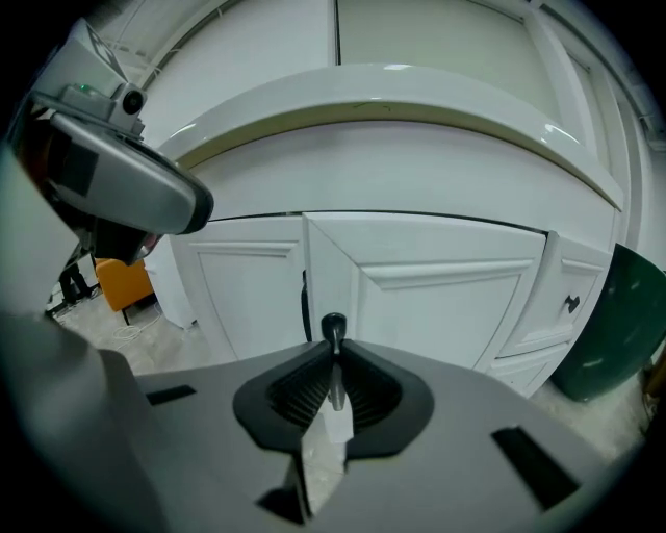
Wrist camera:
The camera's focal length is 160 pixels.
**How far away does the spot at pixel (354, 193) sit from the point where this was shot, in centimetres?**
15.1 cm.

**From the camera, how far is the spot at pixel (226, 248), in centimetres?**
21.5 cm.

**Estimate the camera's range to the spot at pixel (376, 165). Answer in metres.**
0.136 m.

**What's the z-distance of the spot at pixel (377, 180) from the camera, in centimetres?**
14.2 cm.

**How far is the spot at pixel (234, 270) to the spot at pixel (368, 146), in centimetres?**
25.3 cm.

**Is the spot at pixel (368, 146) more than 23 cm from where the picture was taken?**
No.

